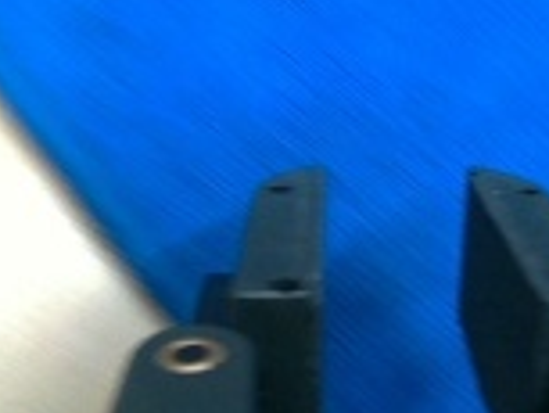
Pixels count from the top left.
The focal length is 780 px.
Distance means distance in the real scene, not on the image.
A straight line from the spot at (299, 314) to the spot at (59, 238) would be 81 mm long.
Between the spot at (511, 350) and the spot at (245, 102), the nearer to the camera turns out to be the spot at (511, 350).
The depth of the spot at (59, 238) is 146 mm.
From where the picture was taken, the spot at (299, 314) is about 77 mm away.
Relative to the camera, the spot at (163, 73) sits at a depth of 161 mm.
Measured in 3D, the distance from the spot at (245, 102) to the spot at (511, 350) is 90 mm.
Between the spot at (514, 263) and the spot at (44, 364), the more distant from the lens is the spot at (44, 364).
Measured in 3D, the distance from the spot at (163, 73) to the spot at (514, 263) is 98 mm.
